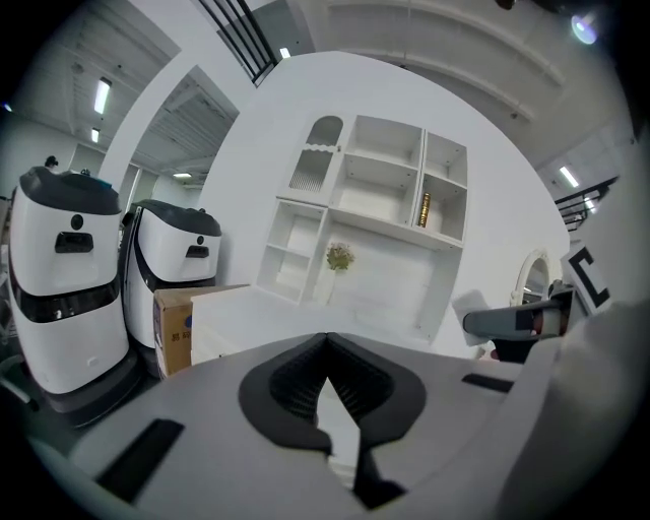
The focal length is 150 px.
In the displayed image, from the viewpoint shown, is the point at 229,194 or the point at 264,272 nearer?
the point at 264,272

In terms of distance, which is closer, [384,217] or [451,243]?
[451,243]

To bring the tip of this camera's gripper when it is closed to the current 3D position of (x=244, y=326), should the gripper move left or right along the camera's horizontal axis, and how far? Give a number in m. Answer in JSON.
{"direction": "left", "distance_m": 0.265}

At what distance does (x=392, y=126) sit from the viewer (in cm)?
70.1

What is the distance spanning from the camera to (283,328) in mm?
492

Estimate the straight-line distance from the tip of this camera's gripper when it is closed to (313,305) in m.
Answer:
0.73

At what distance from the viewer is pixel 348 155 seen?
28.36 inches

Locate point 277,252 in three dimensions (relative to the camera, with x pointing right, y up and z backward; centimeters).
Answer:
(-30.0, 4.8, -92.0)

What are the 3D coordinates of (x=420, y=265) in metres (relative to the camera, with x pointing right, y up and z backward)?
(0.582, -0.033, -0.861)

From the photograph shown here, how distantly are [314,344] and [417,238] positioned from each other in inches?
32.28

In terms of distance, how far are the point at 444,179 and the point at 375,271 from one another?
0.64 m

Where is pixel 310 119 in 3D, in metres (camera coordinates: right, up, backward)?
(-0.099, 0.864, -0.742)

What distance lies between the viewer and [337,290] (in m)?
0.95

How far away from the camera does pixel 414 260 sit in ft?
2.85

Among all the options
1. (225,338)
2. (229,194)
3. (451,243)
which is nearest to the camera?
(225,338)

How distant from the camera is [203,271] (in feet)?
2.73

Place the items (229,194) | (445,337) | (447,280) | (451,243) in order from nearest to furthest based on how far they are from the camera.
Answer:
(451,243) < (447,280) < (445,337) < (229,194)

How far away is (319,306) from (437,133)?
3.974 feet

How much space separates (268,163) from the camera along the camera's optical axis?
1.06 metres

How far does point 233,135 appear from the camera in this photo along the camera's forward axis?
3.840 feet

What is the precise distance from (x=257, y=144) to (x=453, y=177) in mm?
1535

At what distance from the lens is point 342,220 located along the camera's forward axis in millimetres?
895

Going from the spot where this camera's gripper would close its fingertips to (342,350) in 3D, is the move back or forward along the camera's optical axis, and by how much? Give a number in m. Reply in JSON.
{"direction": "back", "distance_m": 0.022}

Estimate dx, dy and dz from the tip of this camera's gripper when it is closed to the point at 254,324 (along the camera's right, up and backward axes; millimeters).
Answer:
(-245, -159, -348)

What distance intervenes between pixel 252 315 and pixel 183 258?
576 millimetres

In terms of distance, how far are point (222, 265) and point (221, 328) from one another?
0.91 meters

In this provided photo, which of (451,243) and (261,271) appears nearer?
(451,243)
